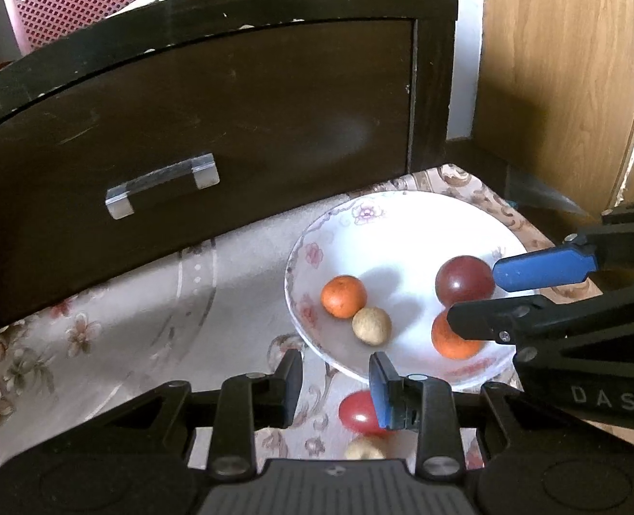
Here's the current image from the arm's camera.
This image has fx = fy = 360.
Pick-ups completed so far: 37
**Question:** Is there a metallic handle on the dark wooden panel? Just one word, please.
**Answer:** Yes

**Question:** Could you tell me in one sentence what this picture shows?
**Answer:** Black gripper jaws reach over a patterned cloth where a white floral plate holds small round items in orange, tan and dark red, beside a dark wooden panel with a silver handle.

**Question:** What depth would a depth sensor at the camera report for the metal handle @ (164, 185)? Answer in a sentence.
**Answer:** The estimated depth of the metal handle @ (164, 185) from the camera is 234 millimetres.

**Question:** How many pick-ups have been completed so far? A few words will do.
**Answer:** 37 pick-ups

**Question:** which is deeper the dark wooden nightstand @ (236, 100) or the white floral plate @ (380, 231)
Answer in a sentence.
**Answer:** Of the dark wooden nightstand @ (236, 100) and the white floral plate @ (380, 231), the one with the larger depth is the white floral plate.

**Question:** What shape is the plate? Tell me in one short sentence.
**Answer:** The plate is round.

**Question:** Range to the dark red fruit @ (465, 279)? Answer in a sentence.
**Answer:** The estimated depth of the dark red fruit @ (465, 279) from the camera is 207 millimetres.

